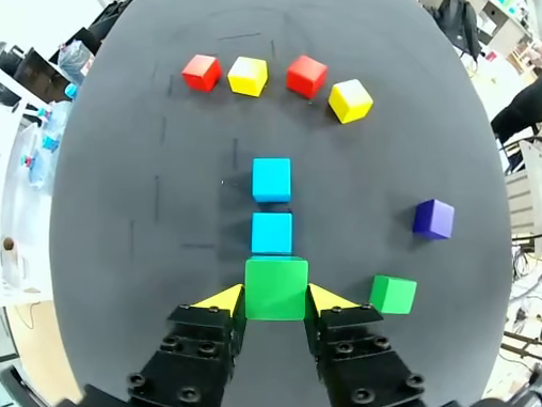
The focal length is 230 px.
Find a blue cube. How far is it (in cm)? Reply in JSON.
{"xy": [272, 229], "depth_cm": 16.9}
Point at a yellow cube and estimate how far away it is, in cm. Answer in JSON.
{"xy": [246, 75], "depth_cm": 19.4}
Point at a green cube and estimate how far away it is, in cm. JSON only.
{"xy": [275, 278], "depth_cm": 10.6}
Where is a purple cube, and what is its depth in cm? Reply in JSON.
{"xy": [433, 219], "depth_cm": 16.6}
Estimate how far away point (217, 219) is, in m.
0.20
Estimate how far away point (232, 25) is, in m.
0.25
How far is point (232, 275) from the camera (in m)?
0.19
